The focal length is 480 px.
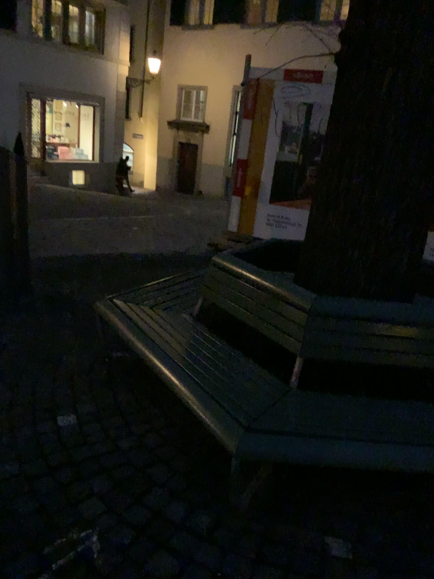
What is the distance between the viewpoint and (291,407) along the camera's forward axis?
1837 millimetres

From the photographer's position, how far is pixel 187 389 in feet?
6.10

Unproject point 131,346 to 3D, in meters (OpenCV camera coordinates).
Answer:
(-0.40, 0.30, 2.27)

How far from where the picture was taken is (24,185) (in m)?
3.55

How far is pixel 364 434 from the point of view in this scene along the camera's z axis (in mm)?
1686

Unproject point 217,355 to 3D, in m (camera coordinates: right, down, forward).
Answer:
(0.00, 0.33, 2.21)

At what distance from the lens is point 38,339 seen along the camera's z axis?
3061 mm

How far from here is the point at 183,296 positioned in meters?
3.07

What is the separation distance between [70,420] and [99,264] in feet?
8.93

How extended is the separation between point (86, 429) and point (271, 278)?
3.68 ft

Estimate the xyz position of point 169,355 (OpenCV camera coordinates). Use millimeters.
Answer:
(-203, 313, 2088)

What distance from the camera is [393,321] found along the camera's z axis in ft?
6.61

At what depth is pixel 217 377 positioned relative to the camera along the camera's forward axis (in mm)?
1984

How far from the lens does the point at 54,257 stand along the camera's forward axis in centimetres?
475
